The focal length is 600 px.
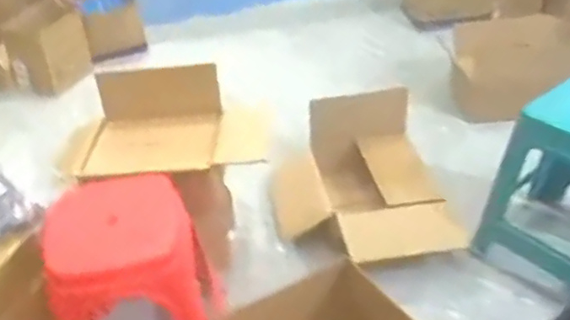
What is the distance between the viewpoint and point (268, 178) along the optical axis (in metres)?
1.761

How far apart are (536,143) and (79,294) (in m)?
1.051

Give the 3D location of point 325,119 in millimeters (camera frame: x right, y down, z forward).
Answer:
(111, -117, 1730)

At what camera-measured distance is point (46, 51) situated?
2234 mm

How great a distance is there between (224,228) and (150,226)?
10.40 inches

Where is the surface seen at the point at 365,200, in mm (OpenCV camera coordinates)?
(229, 117, 1786)

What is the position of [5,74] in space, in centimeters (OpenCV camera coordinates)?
(-110.8, -33.9, 229.1)

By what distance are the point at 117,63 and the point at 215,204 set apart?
129.5cm

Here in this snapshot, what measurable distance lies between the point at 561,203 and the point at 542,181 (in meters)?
0.107

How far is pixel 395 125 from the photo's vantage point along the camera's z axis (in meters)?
1.801

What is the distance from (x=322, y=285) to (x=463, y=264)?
481mm

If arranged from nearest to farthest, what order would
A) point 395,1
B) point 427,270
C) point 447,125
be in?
point 427,270, point 447,125, point 395,1

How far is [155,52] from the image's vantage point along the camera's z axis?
2.485 metres

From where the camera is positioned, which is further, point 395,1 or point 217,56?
point 395,1

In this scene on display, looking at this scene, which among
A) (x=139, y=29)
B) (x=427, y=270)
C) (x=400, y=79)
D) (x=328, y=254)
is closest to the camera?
(x=427, y=270)

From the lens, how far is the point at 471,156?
6.783ft

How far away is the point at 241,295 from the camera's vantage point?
1.765 m

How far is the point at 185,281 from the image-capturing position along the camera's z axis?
117.7 cm

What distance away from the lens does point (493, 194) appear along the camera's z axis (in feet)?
5.557

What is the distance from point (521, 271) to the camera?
5.101 ft

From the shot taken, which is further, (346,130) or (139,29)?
(139,29)

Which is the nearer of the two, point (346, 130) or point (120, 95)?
point (120, 95)

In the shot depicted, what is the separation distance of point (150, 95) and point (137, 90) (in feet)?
0.127
